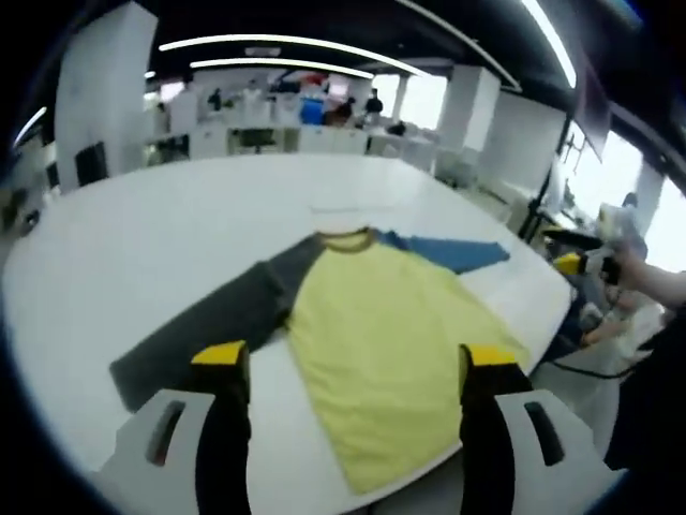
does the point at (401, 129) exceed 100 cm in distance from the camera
Yep.

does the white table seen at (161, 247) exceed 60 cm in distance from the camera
Nope.

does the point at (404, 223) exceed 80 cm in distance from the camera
Nope.

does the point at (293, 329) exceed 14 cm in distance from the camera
Yep.

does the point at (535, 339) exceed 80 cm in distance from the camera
Nope.

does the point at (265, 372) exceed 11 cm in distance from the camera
Yep.

